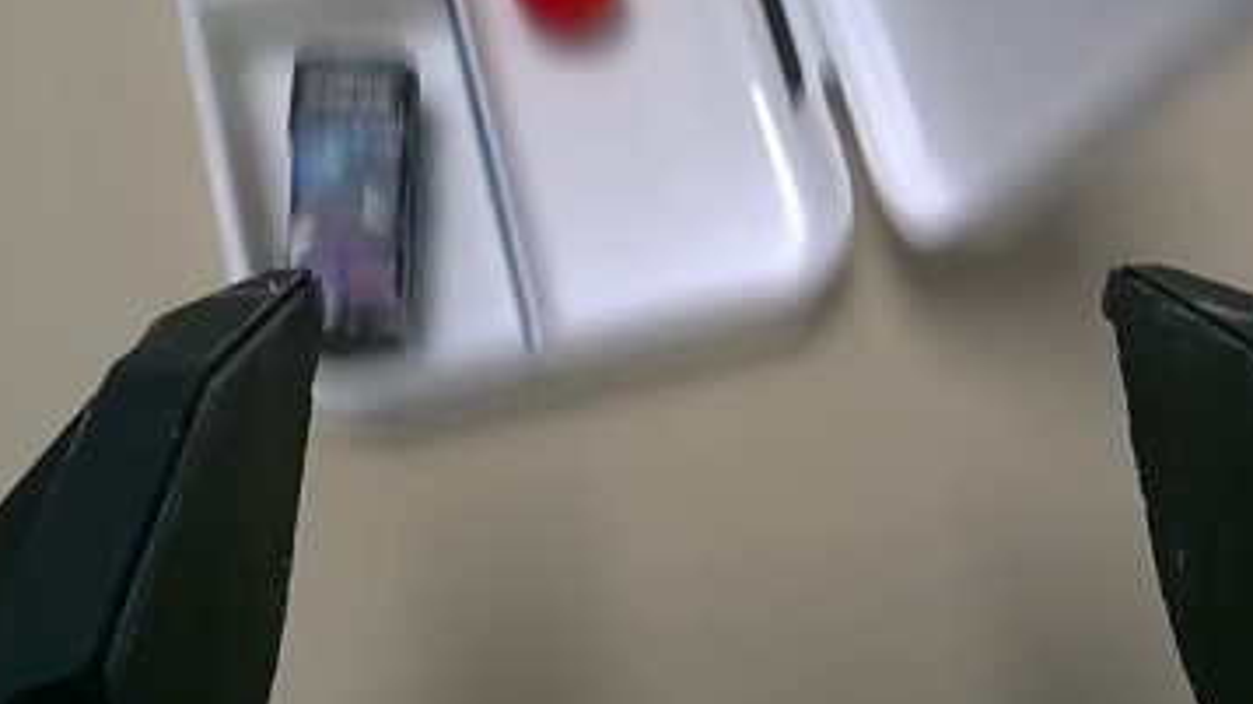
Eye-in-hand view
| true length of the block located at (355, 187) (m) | 0.041 |
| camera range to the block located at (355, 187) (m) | 0.184 |
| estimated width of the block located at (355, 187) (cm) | 1.7 |
